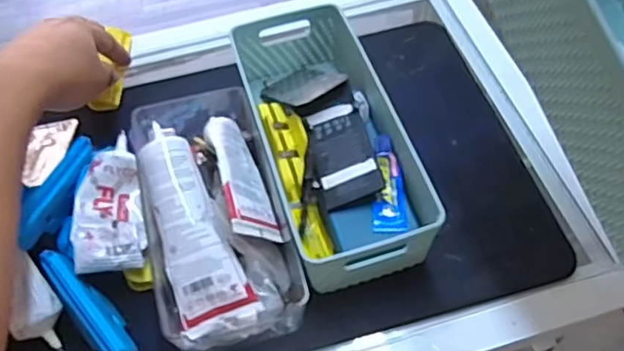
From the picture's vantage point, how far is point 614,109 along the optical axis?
0.283 metres

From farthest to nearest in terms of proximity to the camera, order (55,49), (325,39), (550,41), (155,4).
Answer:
(155,4) > (325,39) > (55,49) > (550,41)

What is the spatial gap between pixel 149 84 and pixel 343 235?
0.892 ft

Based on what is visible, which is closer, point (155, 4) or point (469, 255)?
point (469, 255)

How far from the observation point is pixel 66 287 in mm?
416

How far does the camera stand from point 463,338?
42.6 centimetres

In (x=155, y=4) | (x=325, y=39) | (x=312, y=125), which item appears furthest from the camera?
(x=155, y=4)

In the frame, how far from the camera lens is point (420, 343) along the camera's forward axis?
0.424 m

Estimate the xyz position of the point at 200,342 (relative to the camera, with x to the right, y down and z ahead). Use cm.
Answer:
(-7.5, 11.3, 40.5)

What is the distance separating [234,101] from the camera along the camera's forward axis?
51.2 cm

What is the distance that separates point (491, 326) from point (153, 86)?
38.1cm

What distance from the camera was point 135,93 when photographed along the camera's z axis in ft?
1.877

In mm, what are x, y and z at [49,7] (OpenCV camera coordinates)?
(-961, -614, 2161)

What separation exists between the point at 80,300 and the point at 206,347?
0.304ft

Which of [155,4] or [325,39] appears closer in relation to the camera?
[325,39]

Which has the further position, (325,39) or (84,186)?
(325,39)

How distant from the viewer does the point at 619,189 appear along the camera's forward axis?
29.8 cm

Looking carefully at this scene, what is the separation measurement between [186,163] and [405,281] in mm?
187

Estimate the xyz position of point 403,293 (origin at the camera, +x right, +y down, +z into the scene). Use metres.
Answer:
(0.069, 0.089, 0.450)

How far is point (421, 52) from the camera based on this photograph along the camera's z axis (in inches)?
22.82

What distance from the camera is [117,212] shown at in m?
0.457

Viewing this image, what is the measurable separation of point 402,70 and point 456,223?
170mm

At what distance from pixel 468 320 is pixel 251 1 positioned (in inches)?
76.59
